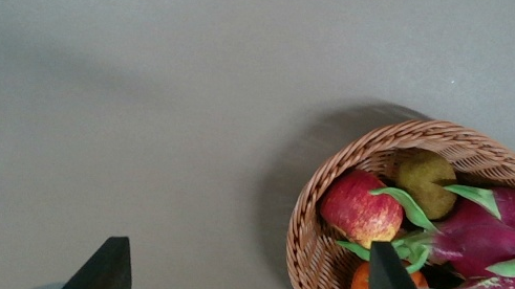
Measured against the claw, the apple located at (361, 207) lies right.
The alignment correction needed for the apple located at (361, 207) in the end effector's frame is 0.084 m right and 0.039 m down.
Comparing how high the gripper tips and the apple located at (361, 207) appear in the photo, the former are lower.
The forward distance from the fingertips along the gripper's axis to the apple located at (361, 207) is 0.185 m.
